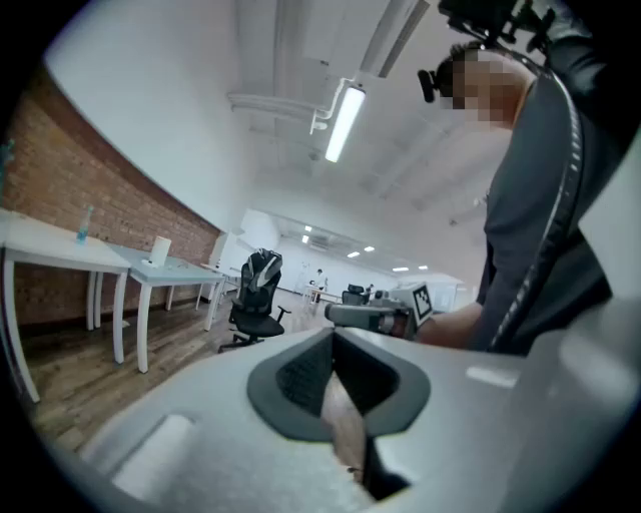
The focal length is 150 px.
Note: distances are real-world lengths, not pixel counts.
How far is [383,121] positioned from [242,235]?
3.616 meters

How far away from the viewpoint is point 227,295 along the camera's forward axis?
133.95 inches

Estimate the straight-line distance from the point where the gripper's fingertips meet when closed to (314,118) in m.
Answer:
2.054

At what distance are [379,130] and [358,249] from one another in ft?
12.627

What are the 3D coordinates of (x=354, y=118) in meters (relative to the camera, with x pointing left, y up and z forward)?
(-0.311, 1.507, 1.342)

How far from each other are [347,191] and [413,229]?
1958 millimetres

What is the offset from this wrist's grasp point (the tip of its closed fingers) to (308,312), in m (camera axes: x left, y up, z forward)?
(0.548, -1.807, 4.403)

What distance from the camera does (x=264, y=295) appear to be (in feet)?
5.652

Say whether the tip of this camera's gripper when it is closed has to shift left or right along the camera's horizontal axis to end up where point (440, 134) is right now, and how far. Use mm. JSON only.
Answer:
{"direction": "right", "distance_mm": 1638}

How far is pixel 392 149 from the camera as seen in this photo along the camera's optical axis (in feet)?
6.932

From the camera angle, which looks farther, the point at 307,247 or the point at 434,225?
the point at 307,247

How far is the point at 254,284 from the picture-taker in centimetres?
162.2

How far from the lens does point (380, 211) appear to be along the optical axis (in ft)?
11.238

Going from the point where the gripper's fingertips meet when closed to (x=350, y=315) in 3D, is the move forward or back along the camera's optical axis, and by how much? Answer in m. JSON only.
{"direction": "forward", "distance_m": 0.081}

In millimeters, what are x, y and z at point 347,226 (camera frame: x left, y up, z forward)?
(-450, 563, 3207)

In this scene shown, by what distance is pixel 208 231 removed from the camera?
7.075ft

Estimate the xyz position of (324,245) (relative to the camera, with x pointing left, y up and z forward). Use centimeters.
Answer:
(7.8, 24.6, 531.3)

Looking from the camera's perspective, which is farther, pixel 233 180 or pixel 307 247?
pixel 307 247

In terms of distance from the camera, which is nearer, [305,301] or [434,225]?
[434,225]

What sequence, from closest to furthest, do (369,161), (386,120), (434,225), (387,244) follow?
(386,120) → (369,161) → (387,244) → (434,225)

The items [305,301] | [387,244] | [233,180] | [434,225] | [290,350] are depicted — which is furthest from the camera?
[305,301]

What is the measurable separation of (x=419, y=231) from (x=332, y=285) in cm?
326.9

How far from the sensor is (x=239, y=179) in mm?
2367

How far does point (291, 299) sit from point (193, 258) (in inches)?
142.24

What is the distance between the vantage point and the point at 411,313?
20.4 centimetres

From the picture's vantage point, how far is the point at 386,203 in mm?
3489

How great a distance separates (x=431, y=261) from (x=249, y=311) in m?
4.238
